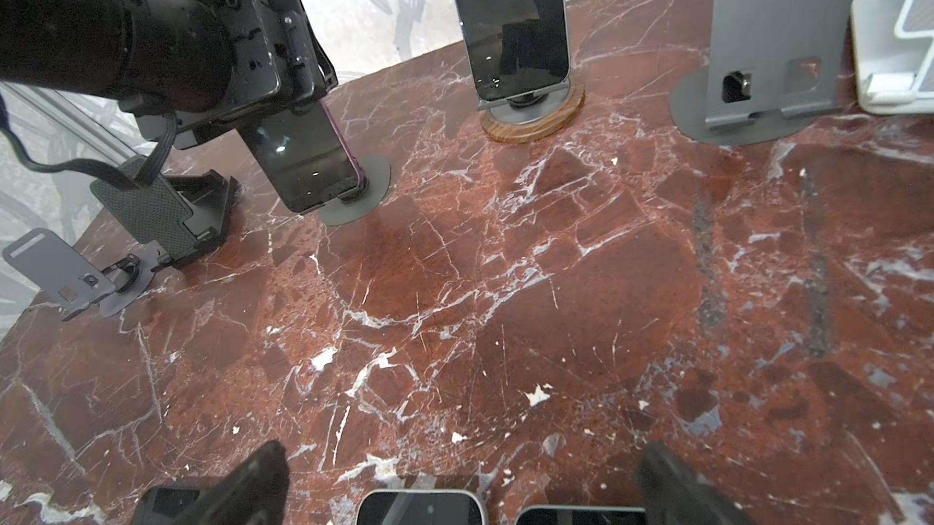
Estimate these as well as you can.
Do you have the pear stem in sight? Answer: Nope.
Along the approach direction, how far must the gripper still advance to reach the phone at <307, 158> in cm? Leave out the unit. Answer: 22.3
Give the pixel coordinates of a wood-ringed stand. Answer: <533, 115>
